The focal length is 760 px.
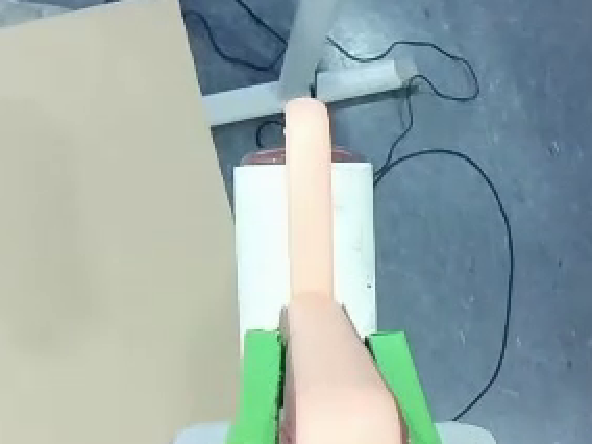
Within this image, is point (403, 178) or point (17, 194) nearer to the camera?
point (17, 194)

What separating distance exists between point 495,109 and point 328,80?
35.7cm

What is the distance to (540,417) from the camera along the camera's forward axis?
54.03 inches

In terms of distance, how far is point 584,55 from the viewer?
62.03 inches

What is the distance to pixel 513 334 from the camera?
140.6 centimetres

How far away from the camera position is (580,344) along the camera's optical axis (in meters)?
1.41

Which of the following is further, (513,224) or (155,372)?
(513,224)

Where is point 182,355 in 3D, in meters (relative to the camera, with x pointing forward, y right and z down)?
(0.443, -0.068, 0.079)

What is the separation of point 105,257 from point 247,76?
3.566 ft

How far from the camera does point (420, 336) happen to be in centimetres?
139.0

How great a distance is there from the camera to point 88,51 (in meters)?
0.48

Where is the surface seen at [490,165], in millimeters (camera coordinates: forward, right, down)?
(1484, 392, -112)

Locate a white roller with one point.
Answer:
[353, 251]

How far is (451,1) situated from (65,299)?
4.370 ft

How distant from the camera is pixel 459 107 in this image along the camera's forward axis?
1.51 meters

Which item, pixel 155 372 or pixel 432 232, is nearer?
pixel 155 372

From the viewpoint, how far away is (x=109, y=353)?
43.8 cm

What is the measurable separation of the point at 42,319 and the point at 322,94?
3.559ft
